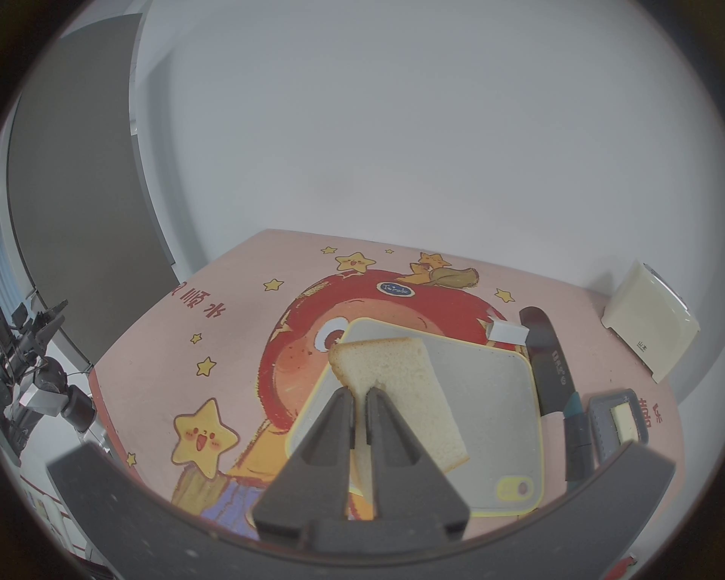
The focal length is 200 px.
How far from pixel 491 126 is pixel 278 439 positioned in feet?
1.895

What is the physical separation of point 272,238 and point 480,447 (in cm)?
59.9

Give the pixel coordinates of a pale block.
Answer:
(617, 417)

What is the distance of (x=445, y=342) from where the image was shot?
0.812ft

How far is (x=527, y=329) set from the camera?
227 mm

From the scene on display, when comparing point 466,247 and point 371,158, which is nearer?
point 371,158

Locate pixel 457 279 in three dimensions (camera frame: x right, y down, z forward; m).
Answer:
(0.192, -0.021, 0.369)

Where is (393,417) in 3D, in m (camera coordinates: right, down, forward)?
(0.012, 0.049, 0.068)

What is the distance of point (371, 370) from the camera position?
0.089 meters

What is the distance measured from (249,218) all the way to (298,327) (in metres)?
0.497

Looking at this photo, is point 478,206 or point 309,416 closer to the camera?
point 309,416

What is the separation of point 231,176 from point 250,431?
66.8 cm

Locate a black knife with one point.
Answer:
[549,358]

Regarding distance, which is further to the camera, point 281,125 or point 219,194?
point 219,194

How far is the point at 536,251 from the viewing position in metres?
0.369

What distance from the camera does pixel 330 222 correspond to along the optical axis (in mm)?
498

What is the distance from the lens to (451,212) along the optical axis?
15.50 inches

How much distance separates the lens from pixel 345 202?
45.3 centimetres

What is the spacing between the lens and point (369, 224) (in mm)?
470
